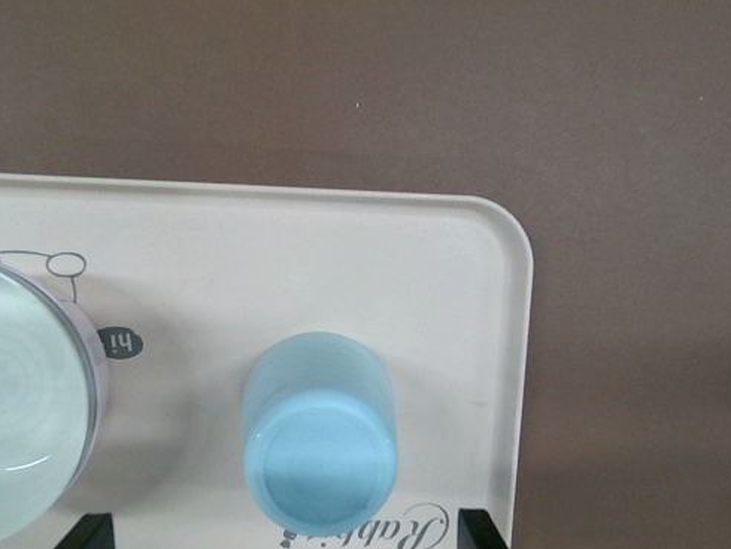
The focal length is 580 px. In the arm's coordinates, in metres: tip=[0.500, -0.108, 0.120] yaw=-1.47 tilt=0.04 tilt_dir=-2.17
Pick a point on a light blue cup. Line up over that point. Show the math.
Light blue cup: at (318, 394)
Spot straight below the gripper: (293, 466)
Offset right in the image ≈ 0.009 m
Offset up in the image ≈ 0.024 m
Image right, in the arm's axes = (cos(yaw), sin(yaw)) = (cos(-1.47), sin(-1.47)) = (0.101, -0.995)
Image up, in the arm's axes = (-sin(yaw), cos(yaw)) = (0.995, 0.101)
Move = offset right × image right + offset up × image up = 0.009 × (0.101, -0.995) + 0.024 × (0.995, 0.101) = (0.025, -0.007) m
New position = tip + move = (0.500, -0.108) + (0.025, -0.007) = (0.525, -0.115) m
Length of the move = √(0.025² + (-0.007)²) = 0.026 m
Lined up already (within 0.02 m)? 0.026 ≥ 0.02, so no
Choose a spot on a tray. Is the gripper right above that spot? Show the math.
Tray: at (196, 275)
Spot straight below the gripper: (293, 466)
Offset right in the image ≈ -0.048 m
Offset up in the image ≈ 0.063 m
Image right, in the arm's axes = (cos(yaw), sin(yaw)) = (cos(-1.47), sin(-1.47)) = (0.101, -0.995)
Image up, in the arm's axes = (-sin(yaw), cos(yaw)) = (0.995, 0.101)
Move = offset right × image right + offset up × image up = -0.048 × (0.101, -0.995) + 0.063 × (0.995, 0.101) = (0.058, 0.054) m
New position = tip + move = (0.500, -0.108) + (0.058, 0.054) = (0.558, -0.054) m
Length of the move = √(0.058² + 0.054²) = 0.079 m
Lined up (within 0.02 m)? 0.079 ≥ 0.02, so no
